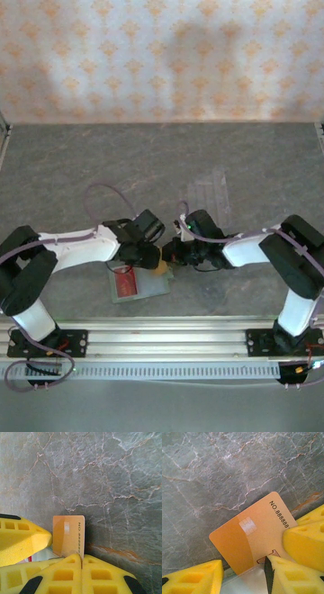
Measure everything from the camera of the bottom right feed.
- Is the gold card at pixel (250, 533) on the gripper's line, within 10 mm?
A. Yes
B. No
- B. No
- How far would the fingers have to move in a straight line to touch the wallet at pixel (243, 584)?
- 0.7 in
